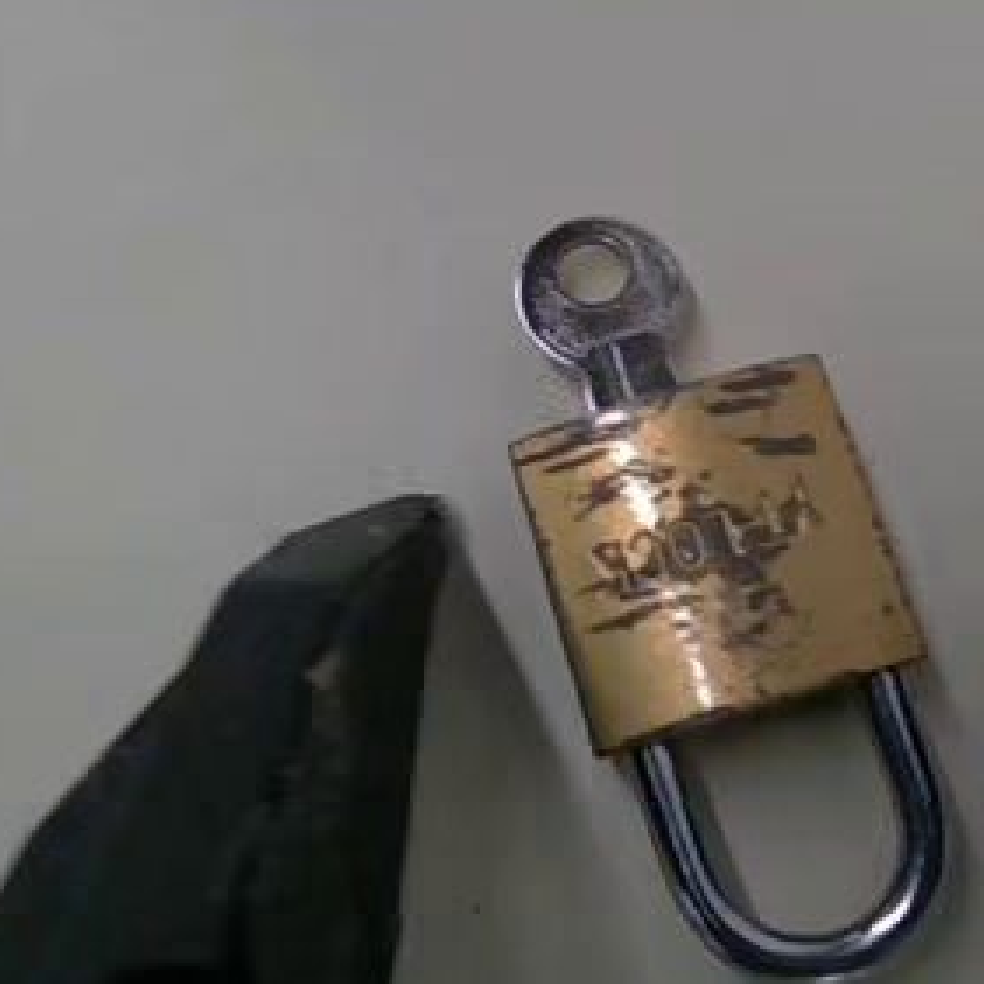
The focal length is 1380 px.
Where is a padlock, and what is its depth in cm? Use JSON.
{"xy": [705, 523], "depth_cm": 9.9}
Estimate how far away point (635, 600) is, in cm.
9.8
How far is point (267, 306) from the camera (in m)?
0.12
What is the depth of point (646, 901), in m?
0.10
